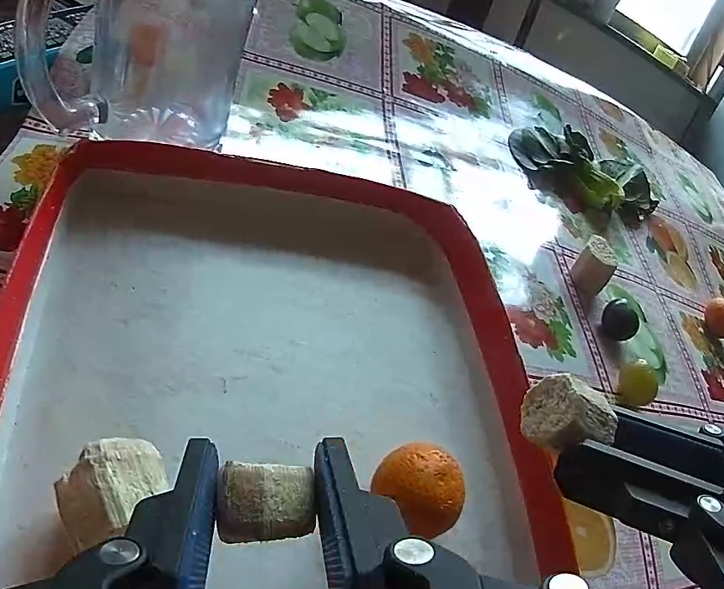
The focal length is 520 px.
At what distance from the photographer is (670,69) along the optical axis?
4.852 ft

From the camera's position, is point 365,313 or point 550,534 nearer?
point 550,534

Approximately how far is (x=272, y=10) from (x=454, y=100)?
0.568 feet

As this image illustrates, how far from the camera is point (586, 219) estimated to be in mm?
414

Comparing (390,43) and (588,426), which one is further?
(390,43)

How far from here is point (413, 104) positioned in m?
0.403

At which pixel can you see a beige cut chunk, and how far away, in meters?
(106, 500), 0.114 meters

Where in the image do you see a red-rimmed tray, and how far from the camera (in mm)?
(466, 241), 268 mm

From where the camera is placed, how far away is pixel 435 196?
342 millimetres

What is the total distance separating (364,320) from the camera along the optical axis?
0.238 m

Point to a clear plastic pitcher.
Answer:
(173,23)

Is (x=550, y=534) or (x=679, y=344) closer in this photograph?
(x=550, y=534)

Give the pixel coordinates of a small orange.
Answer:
(721, 316)

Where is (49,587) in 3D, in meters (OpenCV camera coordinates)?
(-0.046, 0.045, 0.058)

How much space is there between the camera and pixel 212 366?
0.630 ft

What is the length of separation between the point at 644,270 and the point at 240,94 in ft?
1.179

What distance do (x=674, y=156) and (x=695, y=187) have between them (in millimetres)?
54

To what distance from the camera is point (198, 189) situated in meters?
0.240

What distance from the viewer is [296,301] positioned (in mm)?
229

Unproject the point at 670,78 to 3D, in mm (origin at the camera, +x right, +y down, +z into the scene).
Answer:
(1162, -777, 1515)

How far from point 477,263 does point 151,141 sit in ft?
0.558
